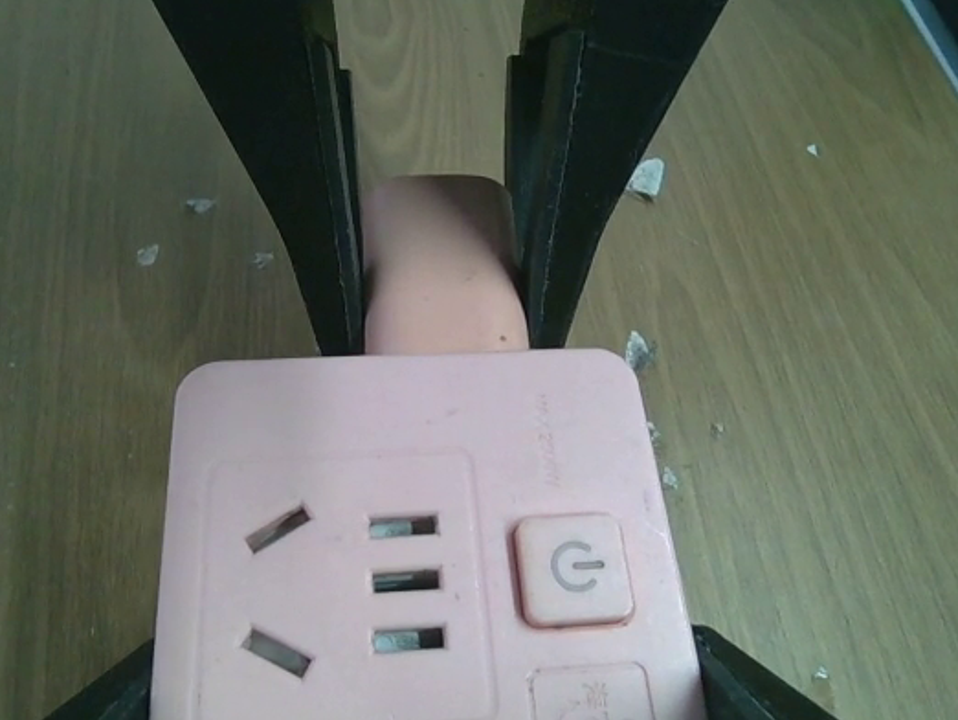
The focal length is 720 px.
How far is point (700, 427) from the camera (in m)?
0.187
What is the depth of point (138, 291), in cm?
19.5
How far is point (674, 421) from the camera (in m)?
0.187
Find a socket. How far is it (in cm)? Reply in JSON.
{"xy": [426, 643], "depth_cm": 7.7}
